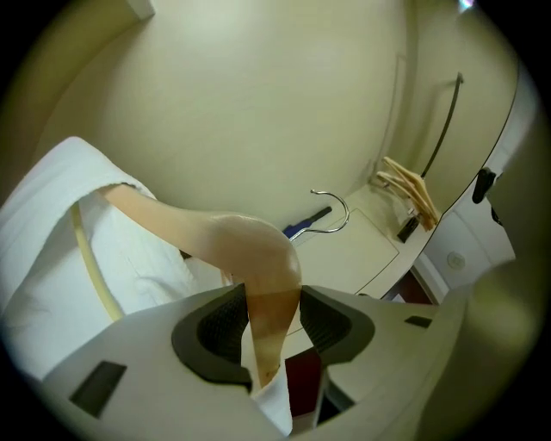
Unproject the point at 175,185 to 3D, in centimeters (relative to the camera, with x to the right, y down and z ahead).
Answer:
(-26.1, -8.6, 28.5)

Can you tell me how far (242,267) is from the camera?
0.09m

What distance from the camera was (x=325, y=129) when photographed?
36.5cm

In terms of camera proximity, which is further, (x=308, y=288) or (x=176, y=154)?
(x=176, y=154)

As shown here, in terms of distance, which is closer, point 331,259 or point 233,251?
point 233,251

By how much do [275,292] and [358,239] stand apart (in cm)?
69.8

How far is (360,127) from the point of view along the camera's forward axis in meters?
0.41

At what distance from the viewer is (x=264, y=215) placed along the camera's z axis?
0.54 meters

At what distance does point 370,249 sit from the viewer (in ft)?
1.89

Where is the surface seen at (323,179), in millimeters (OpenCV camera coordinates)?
(214, -173, 544)

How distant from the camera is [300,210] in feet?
2.07

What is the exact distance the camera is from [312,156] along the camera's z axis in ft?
1.40

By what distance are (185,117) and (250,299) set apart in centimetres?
33.7

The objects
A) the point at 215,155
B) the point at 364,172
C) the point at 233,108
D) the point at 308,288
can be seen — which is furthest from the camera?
the point at 364,172

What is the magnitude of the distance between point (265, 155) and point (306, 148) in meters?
0.14

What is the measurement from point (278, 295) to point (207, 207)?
1.227 ft

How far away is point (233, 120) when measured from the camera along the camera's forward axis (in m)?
0.25

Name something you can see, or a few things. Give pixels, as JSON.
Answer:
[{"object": "curved wooden hanger", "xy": [215, 238]}]
